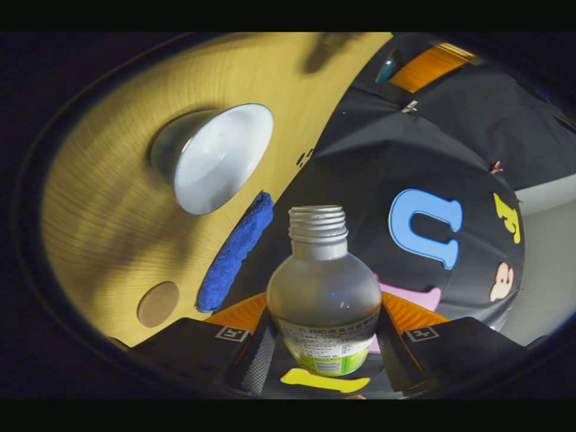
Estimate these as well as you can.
Prompt: So how far away from us is the surface at (443, 293) in this picture? Measure in cm. A rough figure will do. Leave out the unit.
Response: 42

Prompt: So how far away from us is the surface at (307, 252) in this picture? Measure in cm. A rough figure will do. Leave out the unit.
Response: 10

Prompt: So how far away from us is the surface at (274, 311) in this picture? Measure in cm. A rough figure will do. Leave out the unit.
Response: 10

Prompt: So how far away from us is the surface at (388, 282) in this picture? Measure in cm. A rough figure will do. Leave out the unit.
Response: 45

Prompt: So how far away from us is the surface at (463, 108) in this picture? Measure in cm. A rough figure will do. Leave out the unit.
Response: 31

Prompt: So how far away from us is the surface at (407, 274) in this picture? Measure in cm. A rough figure will do. Leave out the unit.
Response: 45

Prompt: Need depth of the surface at (360, 82) from the camera. Measure in cm. A rough figure will do. Leave out the unit.
Response: 46

Prompt: The surface at (443, 293) is how far from the surface at (307, 252)? Measure in cm. A rough figure will do. Leave out the unit.
Response: 65

